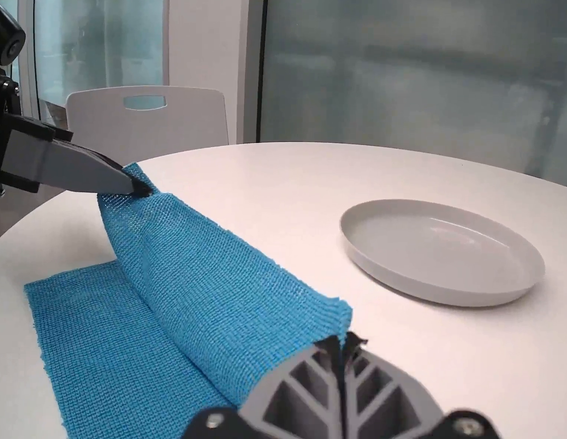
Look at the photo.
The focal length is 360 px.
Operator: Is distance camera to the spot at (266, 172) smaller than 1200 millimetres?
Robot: Yes.
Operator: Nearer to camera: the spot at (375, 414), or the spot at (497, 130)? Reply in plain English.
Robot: That would be the spot at (375, 414).
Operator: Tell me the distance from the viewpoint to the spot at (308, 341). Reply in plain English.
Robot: Roughly 141 millimetres.
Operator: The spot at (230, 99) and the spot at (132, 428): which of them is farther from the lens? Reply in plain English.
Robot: The spot at (230, 99), I'd say.
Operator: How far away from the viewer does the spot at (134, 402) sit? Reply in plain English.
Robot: Close to 163 millimetres.
